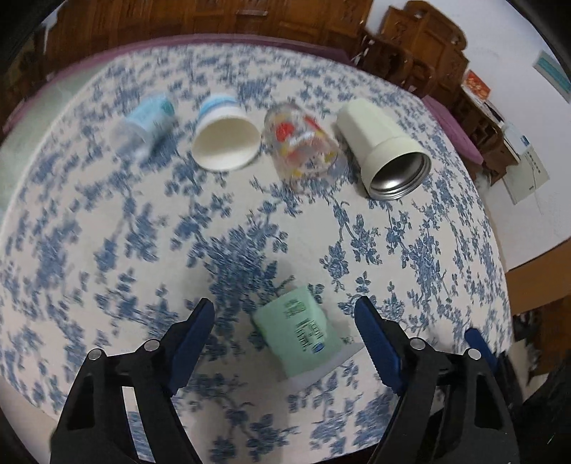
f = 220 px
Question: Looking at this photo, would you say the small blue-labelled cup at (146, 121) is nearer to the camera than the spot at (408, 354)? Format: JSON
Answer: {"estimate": false}

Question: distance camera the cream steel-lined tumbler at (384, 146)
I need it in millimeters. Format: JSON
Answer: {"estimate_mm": 203}

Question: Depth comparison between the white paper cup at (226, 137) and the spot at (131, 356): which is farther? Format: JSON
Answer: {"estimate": "white paper cup at (226, 137)"}

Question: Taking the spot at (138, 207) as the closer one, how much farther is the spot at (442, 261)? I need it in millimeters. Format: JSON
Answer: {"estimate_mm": 69}

